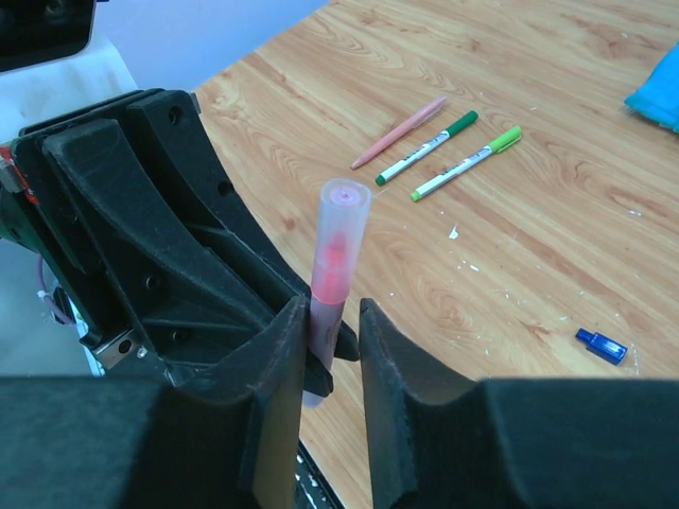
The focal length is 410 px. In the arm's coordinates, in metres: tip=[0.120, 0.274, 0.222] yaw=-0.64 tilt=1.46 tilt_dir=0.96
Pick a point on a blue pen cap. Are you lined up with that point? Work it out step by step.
Blue pen cap: pixel (599, 344)
Where the gripper would land if lowered vertically: (387, 426)
Offset right in the picture ≈ 0.165 m
Offset up in the picture ≈ 0.048 m
Picture right, in the arm's axes = (cos(yaw), sin(yaw)) = (cos(-0.64), sin(-0.64)) = (0.802, -0.597)
Picture up, in the arm's axes = (-sin(yaw), cos(yaw)) = (0.597, 0.802)
Move = offset right * picture right + offset up * picture up = 0.165 * (0.802, -0.597) + 0.048 * (0.597, 0.802) = (0.161, -0.060) m
Target = tip + move = (0.120, 0.274) + (0.161, -0.060) = (0.281, 0.214) m
Length of the move = sqrt(0.161^2 + (-0.060)^2) = 0.172 m
Lined up (within 0.02 m)? 0.172 >= 0.02, so no
